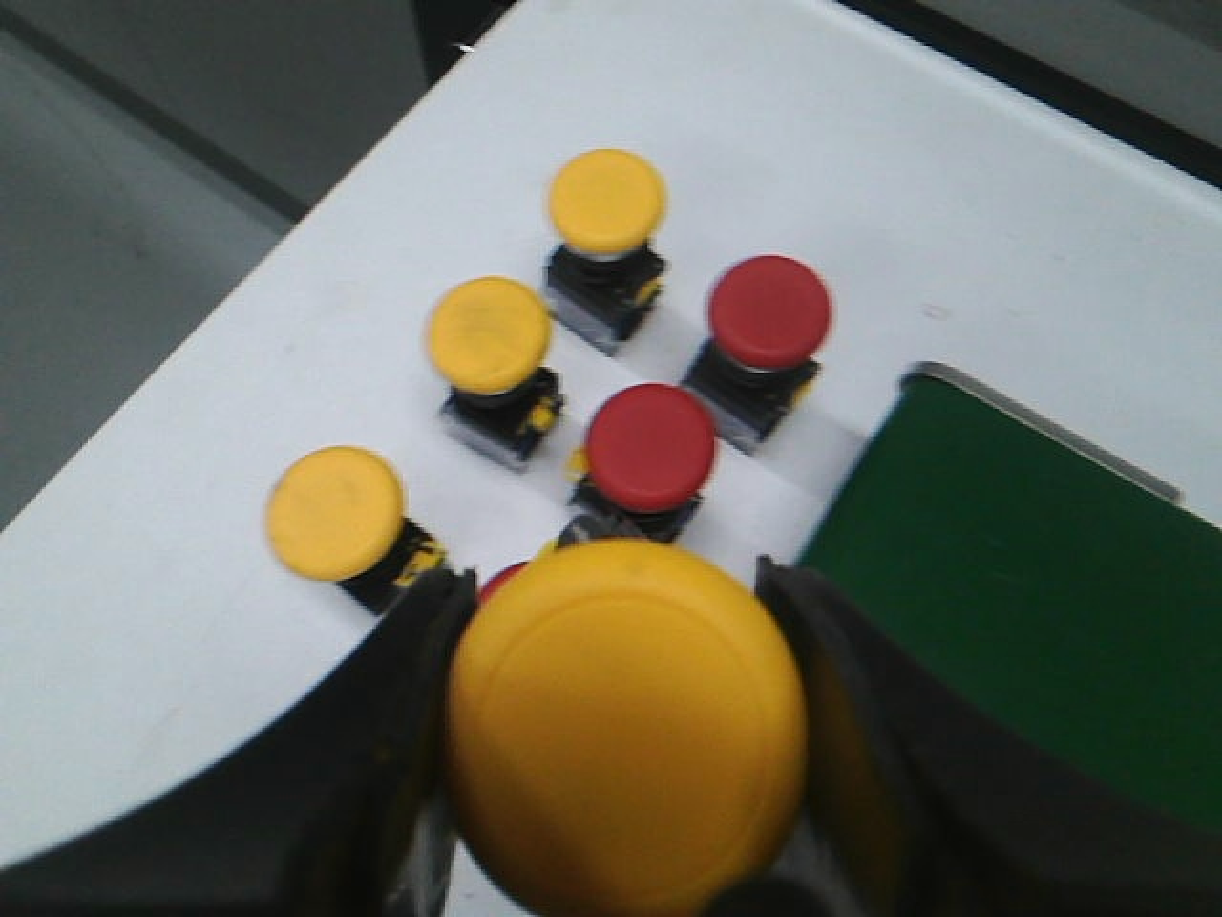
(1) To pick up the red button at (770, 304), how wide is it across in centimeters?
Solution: 3.6 centimeters
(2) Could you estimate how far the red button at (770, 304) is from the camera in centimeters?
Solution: 28.0 centimeters
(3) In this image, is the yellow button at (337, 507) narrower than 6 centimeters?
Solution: yes
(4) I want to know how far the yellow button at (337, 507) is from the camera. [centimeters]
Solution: 26.0 centimeters
